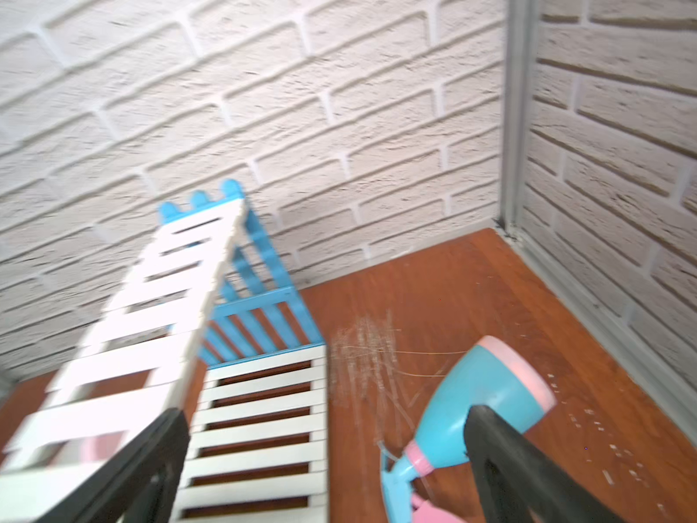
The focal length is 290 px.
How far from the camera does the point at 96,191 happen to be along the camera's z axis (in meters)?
0.46

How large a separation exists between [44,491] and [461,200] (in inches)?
24.55

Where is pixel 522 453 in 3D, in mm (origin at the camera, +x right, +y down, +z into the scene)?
(44, 45, 78)

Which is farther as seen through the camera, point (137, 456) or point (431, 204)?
point (431, 204)

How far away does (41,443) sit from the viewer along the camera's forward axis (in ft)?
0.53

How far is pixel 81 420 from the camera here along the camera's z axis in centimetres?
16.6

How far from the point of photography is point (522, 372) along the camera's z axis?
0.986 ft

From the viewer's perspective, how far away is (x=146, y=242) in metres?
0.53

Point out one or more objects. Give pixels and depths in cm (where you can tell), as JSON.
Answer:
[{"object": "blue-and-white shelf rack", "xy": [259, 408], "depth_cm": 43.6}, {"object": "light-blue bottle", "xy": [482, 398]}]

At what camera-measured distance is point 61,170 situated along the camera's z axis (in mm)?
436

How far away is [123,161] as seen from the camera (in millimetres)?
446

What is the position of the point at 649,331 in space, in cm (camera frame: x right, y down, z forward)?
(35.2, 7.6, 37.2)

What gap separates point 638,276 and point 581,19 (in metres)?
0.28

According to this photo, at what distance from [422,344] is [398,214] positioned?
0.24 metres

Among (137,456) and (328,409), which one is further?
(328,409)

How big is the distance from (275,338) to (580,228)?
0.50 metres

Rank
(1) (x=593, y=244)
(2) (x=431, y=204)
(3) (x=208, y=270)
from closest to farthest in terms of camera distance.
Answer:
(3) (x=208, y=270)
(1) (x=593, y=244)
(2) (x=431, y=204)

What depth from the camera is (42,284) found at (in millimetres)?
537
